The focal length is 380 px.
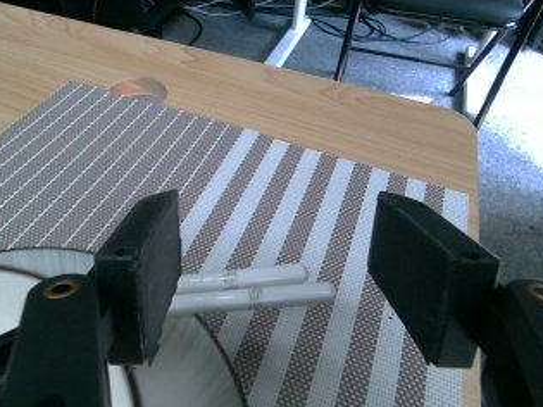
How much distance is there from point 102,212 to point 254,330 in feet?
0.354

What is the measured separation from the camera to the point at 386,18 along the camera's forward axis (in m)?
1.812

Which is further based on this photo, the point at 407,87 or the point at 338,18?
the point at 338,18

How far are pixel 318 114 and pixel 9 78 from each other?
0.247m

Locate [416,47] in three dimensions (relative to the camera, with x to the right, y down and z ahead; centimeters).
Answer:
(61.5, -66.9, 165.9)

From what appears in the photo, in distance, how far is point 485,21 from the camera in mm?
932

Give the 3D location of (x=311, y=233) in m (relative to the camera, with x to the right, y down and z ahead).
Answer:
(0.021, 0.017, 0.210)

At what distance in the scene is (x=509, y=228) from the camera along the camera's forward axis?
1058 mm

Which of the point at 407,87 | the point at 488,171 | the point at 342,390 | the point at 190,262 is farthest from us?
the point at 407,87

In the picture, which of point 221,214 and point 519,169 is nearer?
point 221,214

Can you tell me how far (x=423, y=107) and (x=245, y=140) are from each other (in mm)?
143

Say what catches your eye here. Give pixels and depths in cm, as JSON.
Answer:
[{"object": "chopsticks", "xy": [254, 287], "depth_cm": 14.2}]

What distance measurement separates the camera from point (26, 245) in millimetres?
187

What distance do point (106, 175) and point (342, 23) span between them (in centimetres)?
180.1

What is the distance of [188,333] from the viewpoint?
140mm

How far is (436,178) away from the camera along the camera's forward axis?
24.7 centimetres

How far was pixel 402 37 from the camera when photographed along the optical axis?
1705 mm

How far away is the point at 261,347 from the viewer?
0.547 ft
